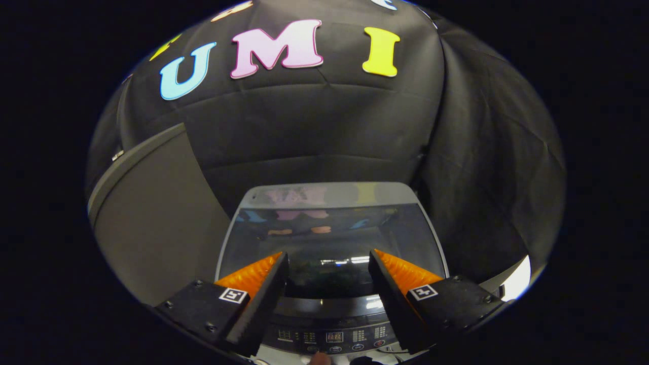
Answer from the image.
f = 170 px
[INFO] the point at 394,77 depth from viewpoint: 19.3 in
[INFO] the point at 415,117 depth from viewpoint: 24.5 in
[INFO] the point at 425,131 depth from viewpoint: 26.3 in
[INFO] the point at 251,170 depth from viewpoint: 27.9 in
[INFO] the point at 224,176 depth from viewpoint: 27.8 in
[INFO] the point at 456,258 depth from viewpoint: 22.9 in
